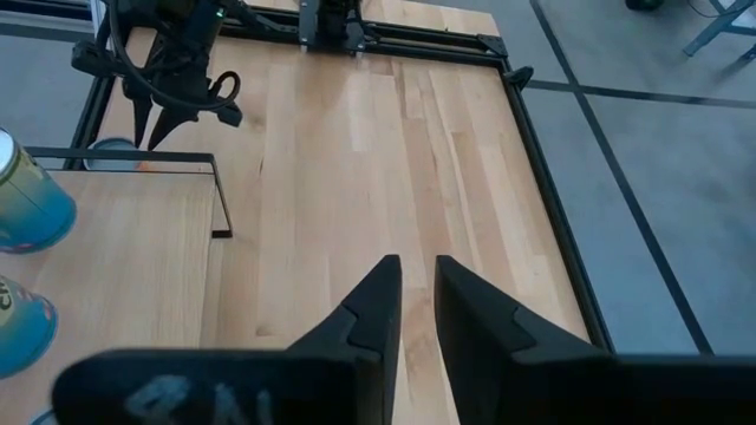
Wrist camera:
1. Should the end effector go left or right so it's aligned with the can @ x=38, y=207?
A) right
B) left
B)
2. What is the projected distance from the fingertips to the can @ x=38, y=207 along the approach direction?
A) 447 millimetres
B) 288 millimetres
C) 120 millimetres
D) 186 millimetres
D)
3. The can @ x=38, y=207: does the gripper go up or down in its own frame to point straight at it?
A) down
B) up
A)
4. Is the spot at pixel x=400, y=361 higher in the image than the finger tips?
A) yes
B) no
B)
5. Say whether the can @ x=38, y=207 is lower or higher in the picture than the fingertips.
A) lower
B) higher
B)
